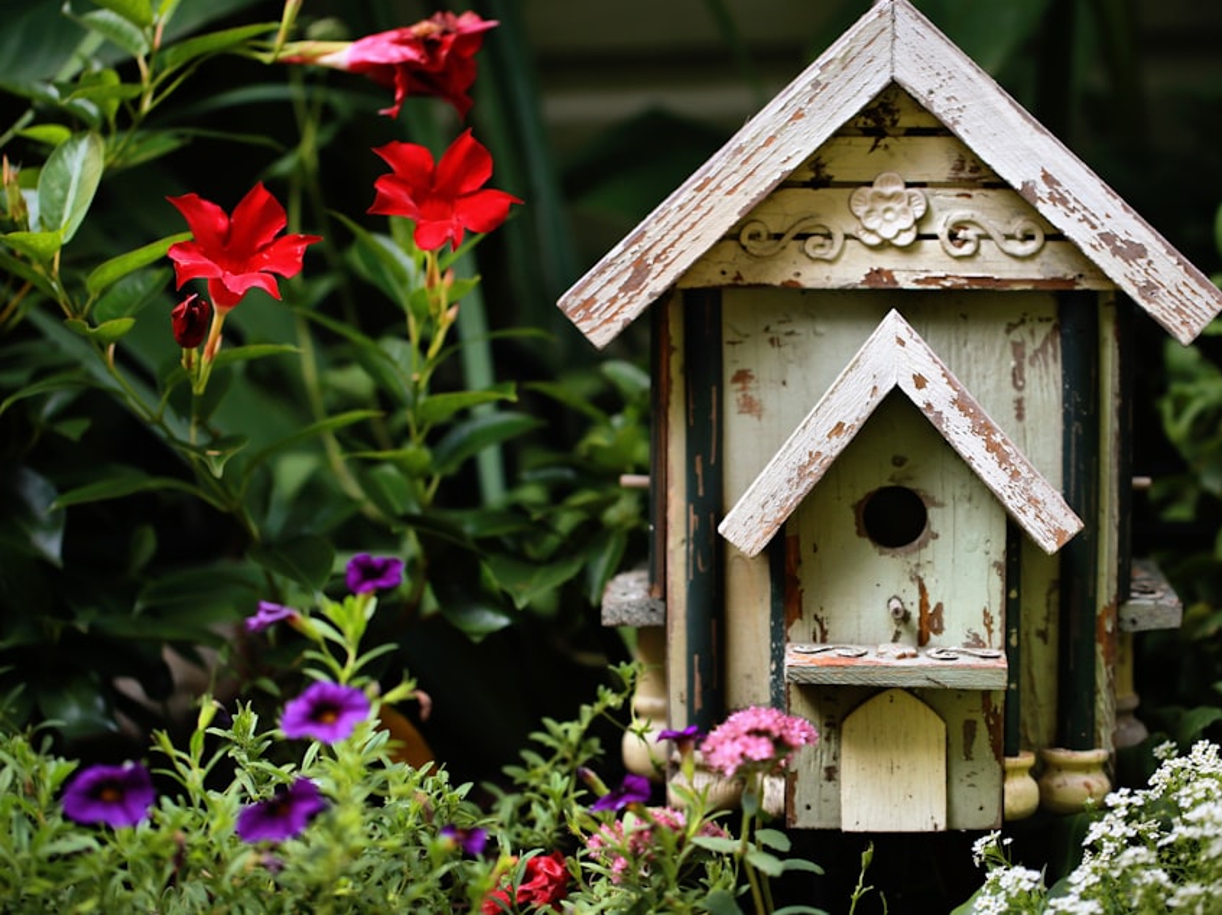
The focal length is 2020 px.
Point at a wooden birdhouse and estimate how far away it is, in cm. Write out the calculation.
Pixel: (894, 432)
Edge pixels: (877, 5), (917, 824)
Size in the image = √((917 − 877)² + (824 − 5)²) = 820 px
Real size ≈ 37.3 cm
Distance = focal length × real size ÷ size in the image = 2020 × 37.3 ÷ 820 = 91.9 cm
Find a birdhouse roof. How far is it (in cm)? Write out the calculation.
Pixel: (847, 97)
Edge pixels: (558, 305), (1216, 287)
Size in the image = √((1216 − 558)² + (305 − 287)²) = 658 px
Real size ≈ 29.2 cm
Distance = focal length × real size ÷ size in the image = 2020 × 29.2 ÷ 658 = 89.6 cm
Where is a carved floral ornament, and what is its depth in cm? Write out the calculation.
Pixel: (894, 225)
Edge pixels: (738, 231), (1042, 228)
Size in the image = √((1042 − 738)² + (231 − 228)²) = 304 px
Real size ≈ 13.7 cm
Distance = focal length × real size ÷ size in the image = 2020 × 13.7 ÷ 304 = 91.0 cm
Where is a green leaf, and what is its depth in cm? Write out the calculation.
Pixel: (123, 488)
Edge pixels: (55, 498), (198, 488)
Size in the image = √((198 − 55)² + (498 − 488)²) = 143 px
Real size ≈ 7.3 cm
Distance = focal length × real size ÷ size in the image = 2020 × 7.3 ÷ 143 = 103.1 cm
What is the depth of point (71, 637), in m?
1.07
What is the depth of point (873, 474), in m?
0.91
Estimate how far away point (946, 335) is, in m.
0.93
